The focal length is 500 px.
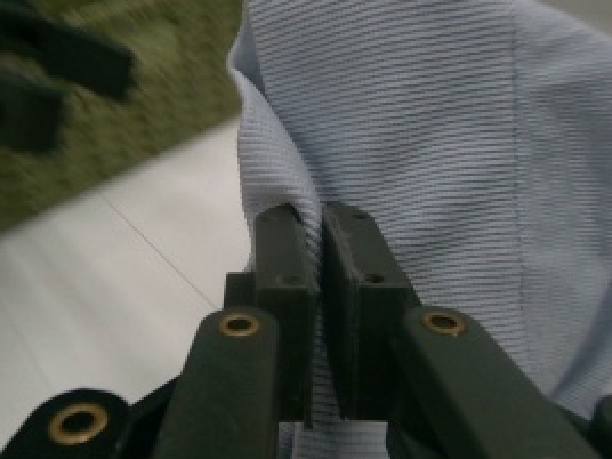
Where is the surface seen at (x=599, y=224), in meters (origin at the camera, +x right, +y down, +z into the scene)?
(0.082, -0.001, 0.146)

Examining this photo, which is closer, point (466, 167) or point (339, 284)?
point (339, 284)

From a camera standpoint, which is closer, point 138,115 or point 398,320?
point 398,320

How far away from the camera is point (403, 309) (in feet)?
0.26

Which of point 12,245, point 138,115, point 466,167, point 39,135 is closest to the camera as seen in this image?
point 466,167

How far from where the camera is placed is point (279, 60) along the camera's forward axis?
12.9 cm

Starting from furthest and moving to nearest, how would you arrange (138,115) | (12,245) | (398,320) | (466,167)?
(138,115) → (12,245) → (466,167) → (398,320)

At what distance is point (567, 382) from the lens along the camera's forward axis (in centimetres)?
16.0

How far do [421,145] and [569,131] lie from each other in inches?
1.65

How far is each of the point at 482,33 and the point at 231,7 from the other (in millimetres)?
285

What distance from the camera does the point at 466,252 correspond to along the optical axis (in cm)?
12.7

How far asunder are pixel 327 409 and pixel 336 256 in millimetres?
30

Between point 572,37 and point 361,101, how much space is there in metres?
0.06

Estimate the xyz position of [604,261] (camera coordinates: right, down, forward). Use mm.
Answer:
(84, 9, 147)

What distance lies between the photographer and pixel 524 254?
129 millimetres

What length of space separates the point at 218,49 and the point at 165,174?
10.5 cm

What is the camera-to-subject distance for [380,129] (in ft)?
0.42

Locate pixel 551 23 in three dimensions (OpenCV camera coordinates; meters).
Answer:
(0.063, -0.053, 0.132)

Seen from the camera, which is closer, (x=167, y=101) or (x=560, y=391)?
(x=560, y=391)

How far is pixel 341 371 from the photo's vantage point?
0.276 ft

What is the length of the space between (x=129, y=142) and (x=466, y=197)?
0.957ft

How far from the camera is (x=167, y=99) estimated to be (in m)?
0.36

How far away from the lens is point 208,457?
0.05 meters
